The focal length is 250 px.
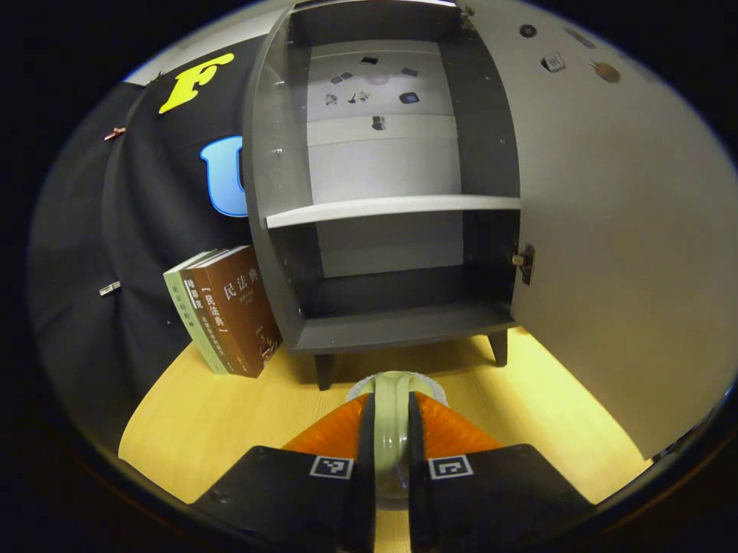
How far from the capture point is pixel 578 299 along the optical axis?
18.5 cm

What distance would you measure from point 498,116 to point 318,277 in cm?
50.0

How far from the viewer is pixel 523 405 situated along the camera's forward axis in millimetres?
283

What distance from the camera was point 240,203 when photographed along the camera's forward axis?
627 mm

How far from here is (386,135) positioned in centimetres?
48.1

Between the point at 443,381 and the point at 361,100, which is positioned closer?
the point at 443,381

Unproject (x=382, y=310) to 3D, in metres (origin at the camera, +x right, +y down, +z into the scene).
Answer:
(0.022, 0.064, 0.402)

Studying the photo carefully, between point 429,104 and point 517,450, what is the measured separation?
687 millimetres

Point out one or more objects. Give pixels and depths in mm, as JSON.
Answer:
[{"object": "counter", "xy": [223, 415], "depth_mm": 325}, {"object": "open cabinet", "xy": [384, 207], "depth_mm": 271}]

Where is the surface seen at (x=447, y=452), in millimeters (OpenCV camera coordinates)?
(27, 74, 65)

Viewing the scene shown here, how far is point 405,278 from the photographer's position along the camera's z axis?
1.698 feet

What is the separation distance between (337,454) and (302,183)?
1.635ft

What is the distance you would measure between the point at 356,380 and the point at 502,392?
259 mm

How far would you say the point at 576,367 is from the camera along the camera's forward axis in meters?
0.18

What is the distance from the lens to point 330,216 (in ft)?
0.90

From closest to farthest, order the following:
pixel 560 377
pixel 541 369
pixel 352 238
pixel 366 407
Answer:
pixel 366 407, pixel 560 377, pixel 541 369, pixel 352 238

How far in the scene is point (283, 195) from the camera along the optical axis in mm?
349

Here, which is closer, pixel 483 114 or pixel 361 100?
pixel 483 114
